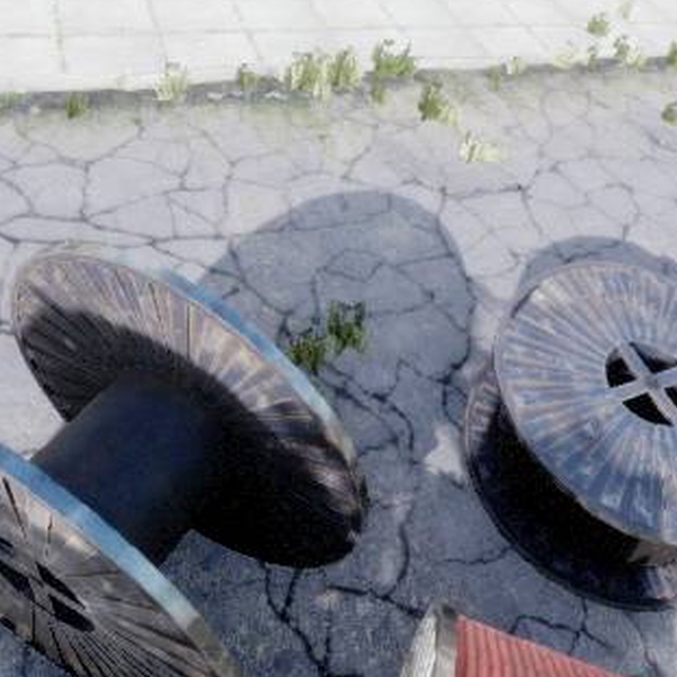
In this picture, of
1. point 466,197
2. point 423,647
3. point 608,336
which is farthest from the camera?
point 466,197

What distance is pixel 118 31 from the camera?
774 cm

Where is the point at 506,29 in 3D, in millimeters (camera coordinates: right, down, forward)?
(2352, -4368, 9025)

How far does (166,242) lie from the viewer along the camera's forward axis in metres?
5.89

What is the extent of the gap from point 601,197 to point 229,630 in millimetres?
5167

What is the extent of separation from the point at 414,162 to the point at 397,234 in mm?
1066

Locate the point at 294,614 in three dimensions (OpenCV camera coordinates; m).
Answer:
(-0.19, 1.46, 4.31)

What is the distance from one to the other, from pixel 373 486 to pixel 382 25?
6.36 metres

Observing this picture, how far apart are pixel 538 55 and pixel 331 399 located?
5.85 meters

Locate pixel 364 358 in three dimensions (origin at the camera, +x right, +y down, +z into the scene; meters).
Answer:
(0.22, 0.11, 5.38)

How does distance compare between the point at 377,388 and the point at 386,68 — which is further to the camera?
the point at 386,68

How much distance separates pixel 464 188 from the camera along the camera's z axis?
21.7ft

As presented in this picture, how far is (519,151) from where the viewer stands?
283 inches

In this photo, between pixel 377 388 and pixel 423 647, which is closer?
pixel 423 647

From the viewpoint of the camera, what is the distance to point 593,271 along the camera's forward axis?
16.1 feet

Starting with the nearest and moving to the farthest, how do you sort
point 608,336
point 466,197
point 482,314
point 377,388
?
1. point 608,336
2. point 377,388
3. point 482,314
4. point 466,197

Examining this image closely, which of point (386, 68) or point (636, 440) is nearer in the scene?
point (636, 440)

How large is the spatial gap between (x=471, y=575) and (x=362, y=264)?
2.58m

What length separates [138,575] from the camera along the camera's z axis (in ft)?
8.03

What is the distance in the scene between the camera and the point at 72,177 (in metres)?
6.25

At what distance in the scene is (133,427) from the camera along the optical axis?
330 centimetres

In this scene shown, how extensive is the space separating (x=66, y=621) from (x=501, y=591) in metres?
2.35

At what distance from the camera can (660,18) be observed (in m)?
10.00
